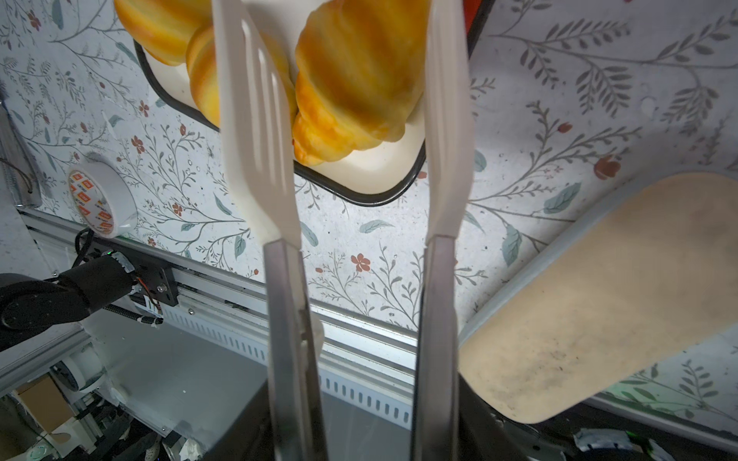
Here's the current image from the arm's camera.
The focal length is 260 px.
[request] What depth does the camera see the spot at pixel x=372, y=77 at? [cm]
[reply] 13.2 centimeters
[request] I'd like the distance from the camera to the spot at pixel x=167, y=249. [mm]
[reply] 353 millimeters
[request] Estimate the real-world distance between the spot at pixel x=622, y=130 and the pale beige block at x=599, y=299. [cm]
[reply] 8.8 centimeters
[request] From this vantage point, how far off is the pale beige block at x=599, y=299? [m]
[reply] 0.137 meters
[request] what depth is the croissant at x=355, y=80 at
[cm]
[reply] 13.3 centimeters
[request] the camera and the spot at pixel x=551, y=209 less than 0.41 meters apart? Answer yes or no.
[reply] Yes
